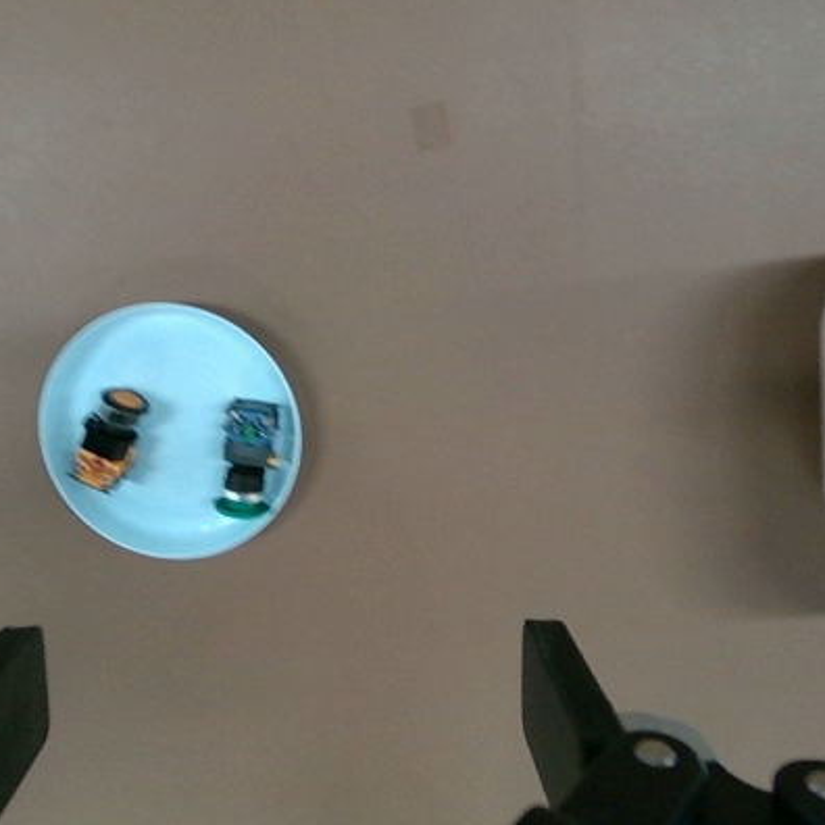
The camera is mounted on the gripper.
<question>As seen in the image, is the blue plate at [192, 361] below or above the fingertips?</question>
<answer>above</answer>
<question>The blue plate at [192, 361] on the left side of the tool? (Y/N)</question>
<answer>Y</answer>
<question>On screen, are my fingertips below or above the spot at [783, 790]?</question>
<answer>above</answer>
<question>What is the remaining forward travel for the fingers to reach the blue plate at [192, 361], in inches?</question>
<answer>~16.0 in</answer>
